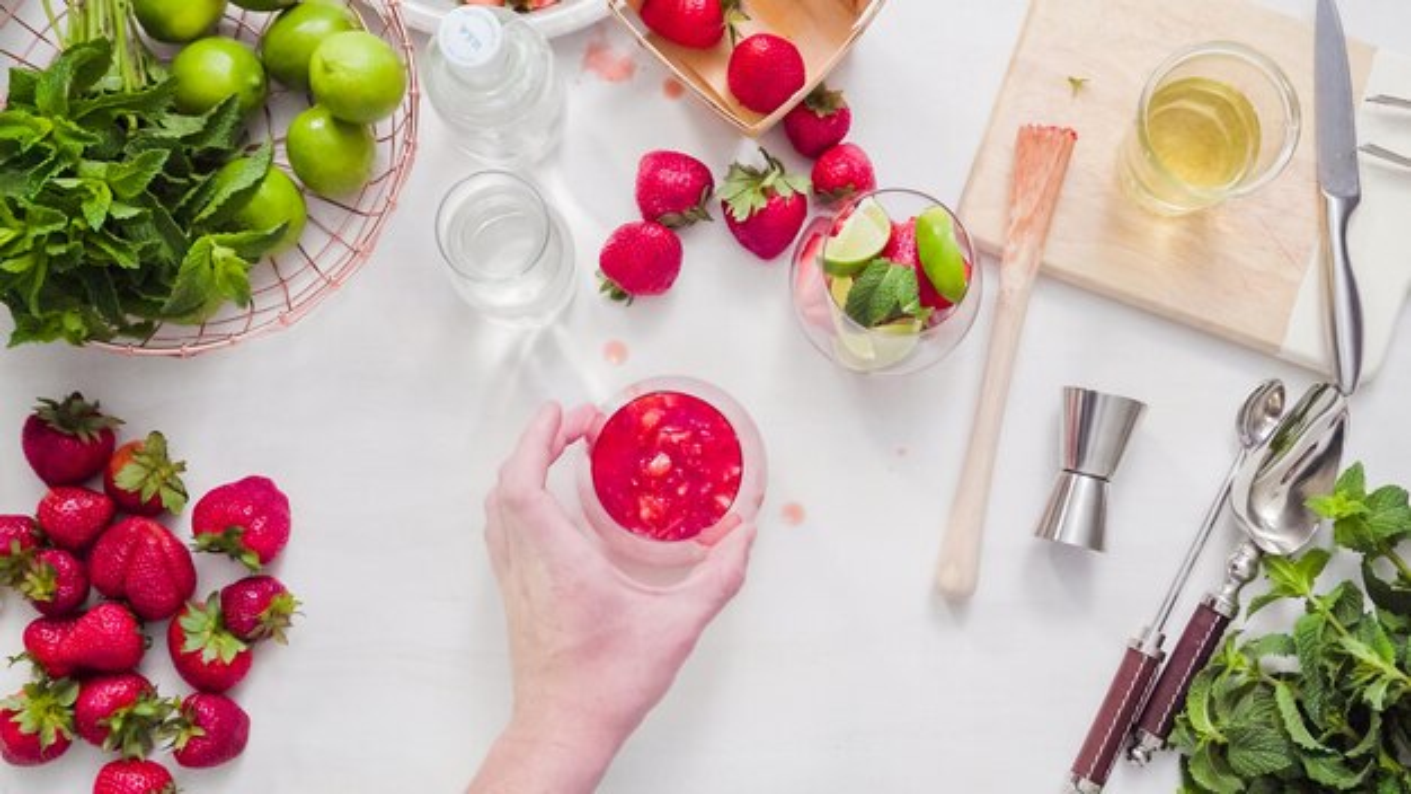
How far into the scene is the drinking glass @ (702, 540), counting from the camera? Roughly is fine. 97 centimeters
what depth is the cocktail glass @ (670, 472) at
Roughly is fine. 98 centimeters
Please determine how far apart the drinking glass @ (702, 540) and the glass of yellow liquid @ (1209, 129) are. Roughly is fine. 32 centimeters
